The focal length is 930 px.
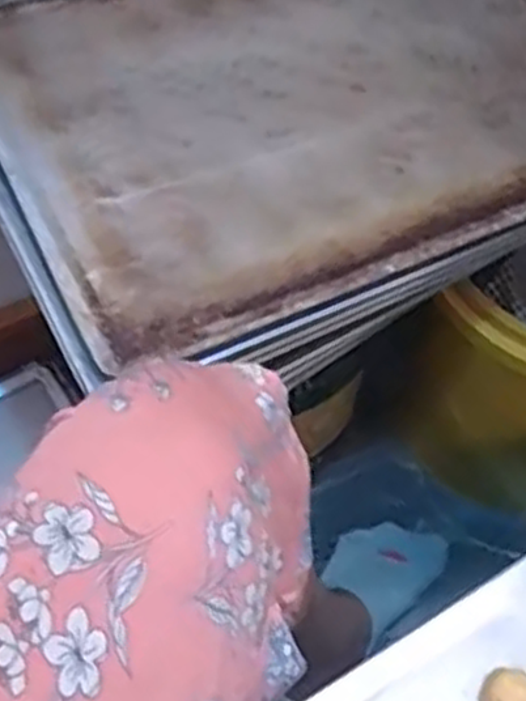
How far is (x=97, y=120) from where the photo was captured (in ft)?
2.00

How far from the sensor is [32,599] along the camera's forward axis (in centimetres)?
41.0

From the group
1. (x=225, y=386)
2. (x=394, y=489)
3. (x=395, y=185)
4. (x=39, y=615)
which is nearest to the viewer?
(x=39, y=615)

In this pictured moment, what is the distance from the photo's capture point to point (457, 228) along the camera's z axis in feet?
1.88

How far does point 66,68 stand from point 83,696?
0.41 meters

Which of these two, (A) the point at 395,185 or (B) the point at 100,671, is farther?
(A) the point at 395,185

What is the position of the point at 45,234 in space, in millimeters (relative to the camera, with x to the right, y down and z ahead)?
(-127, -68, 556)

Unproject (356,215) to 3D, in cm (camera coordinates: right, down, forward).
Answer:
(5.8, -8.4, 57.8)

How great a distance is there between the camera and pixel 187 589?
1.423 feet

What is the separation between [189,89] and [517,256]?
0.33 metres

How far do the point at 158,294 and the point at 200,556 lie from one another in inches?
6.75

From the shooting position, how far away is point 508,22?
67.9 cm

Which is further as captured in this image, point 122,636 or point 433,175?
point 433,175

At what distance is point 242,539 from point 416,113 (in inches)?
13.21

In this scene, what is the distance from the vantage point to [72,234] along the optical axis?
21.96 inches

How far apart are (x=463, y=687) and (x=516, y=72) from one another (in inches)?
16.78

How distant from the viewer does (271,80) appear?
2.102ft

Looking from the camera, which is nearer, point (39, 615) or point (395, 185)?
point (39, 615)

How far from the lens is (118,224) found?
570mm

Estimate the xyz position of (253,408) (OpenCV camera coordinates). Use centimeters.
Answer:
(-0.5, 3.1, 49.8)

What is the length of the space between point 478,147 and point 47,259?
0.960 feet

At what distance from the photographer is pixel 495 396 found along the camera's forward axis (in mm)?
862

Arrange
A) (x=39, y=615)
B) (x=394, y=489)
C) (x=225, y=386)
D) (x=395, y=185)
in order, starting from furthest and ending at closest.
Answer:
(x=394, y=489) > (x=395, y=185) > (x=225, y=386) > (x=39, y=615)
